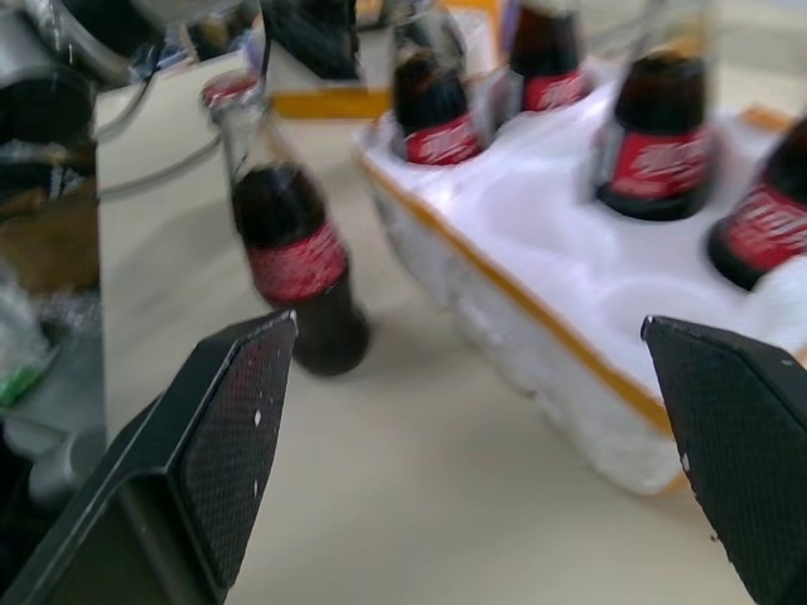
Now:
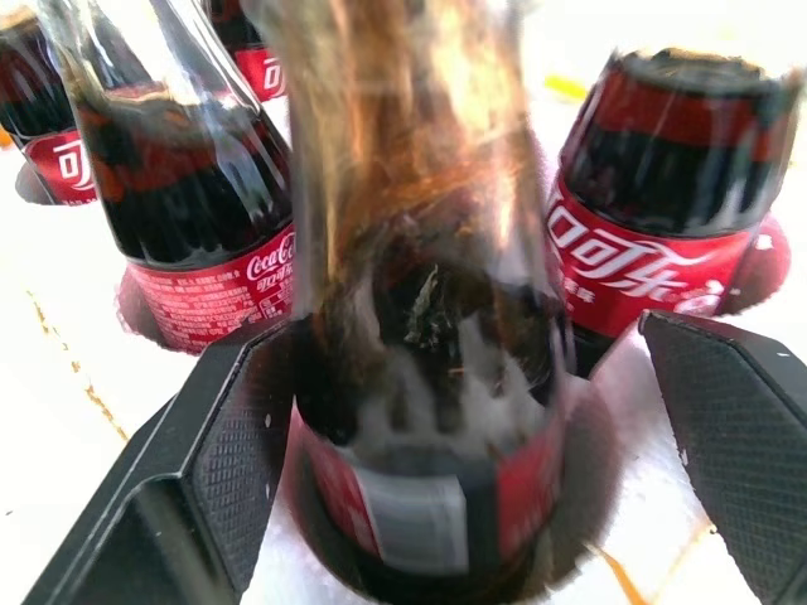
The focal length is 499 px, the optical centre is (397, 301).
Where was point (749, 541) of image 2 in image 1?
on the gripper
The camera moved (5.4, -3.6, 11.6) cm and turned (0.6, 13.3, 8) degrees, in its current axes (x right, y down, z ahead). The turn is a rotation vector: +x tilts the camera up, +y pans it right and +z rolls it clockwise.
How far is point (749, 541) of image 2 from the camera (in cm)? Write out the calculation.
Same point in image 1: it moves with the camera, so can't triangulate
Depth ≈ 6.7 cm
